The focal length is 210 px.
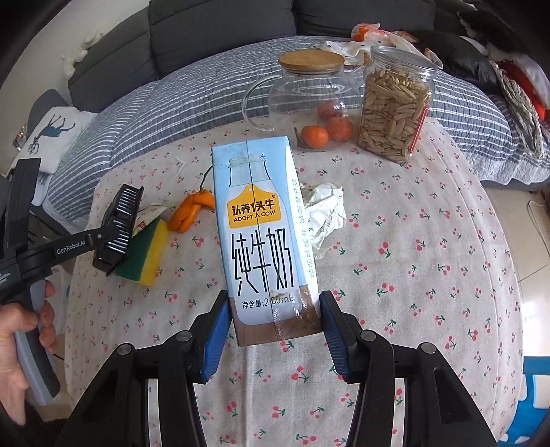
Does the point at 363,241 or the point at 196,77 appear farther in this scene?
the point at 196,77

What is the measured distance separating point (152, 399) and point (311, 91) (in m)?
0.418

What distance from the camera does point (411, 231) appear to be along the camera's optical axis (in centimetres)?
20.3

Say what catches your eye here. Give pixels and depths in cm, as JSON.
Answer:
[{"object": "milk carton", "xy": [264, 241], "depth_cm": 10.6}, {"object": "sponge", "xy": [151, 254], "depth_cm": 22.7}, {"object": "table", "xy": [446, 275], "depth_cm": 17.3}]

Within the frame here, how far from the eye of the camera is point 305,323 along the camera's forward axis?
0.326ft

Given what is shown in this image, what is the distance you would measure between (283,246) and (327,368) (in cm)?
13.1

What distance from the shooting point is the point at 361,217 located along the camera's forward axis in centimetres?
22.1

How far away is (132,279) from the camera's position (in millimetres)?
210

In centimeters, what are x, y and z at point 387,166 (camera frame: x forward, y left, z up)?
(24.7, -15.1, 10.3)

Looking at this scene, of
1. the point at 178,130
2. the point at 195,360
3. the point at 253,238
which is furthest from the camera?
the point at 178,130

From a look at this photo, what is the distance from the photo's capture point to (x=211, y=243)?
24.3cm

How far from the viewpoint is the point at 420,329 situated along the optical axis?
15.8 cm

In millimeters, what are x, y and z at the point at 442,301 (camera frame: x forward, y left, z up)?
(163, -173, -61)

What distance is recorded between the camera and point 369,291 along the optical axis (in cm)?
18.6

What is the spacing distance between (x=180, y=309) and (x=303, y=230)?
181 millimetres

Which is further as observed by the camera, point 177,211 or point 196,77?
point 196,77

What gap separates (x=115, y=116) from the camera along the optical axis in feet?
1.536

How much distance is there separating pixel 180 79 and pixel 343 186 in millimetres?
615
